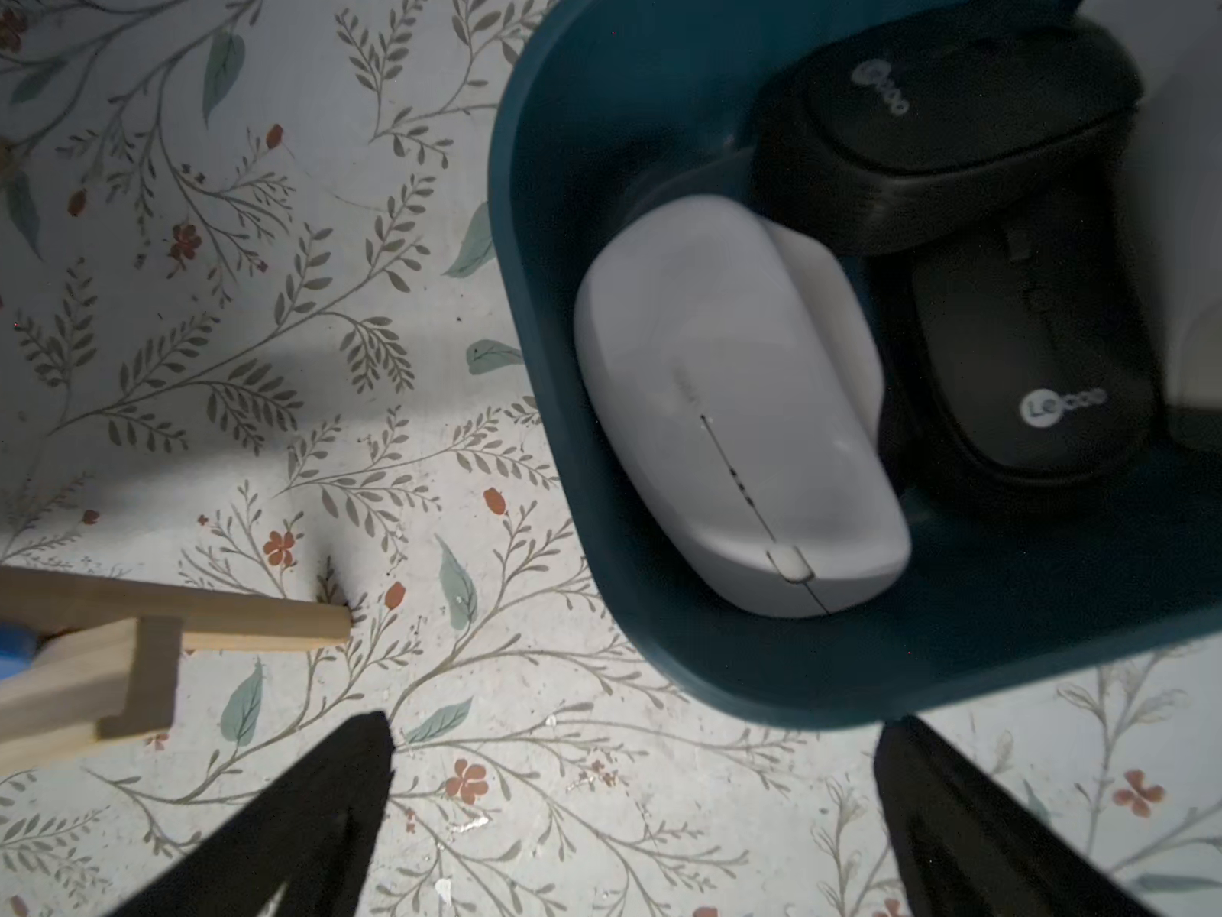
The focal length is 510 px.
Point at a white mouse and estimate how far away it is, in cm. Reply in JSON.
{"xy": [730, 396], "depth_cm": 11.3}
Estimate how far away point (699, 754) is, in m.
0.180
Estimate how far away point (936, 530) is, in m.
0.167
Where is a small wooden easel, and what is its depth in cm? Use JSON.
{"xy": [127, 636], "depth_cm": 10.6}
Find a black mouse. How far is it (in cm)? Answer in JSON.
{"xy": [1032, 374], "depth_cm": 13.8}
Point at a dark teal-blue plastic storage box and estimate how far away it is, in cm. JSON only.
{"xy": [538, 238], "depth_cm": 12.8}
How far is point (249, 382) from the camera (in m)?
0.193
